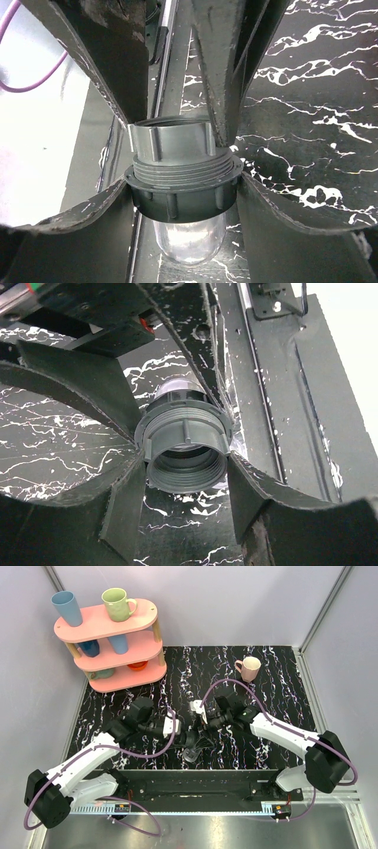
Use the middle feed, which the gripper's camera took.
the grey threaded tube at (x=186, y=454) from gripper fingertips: 1.7 centimeters
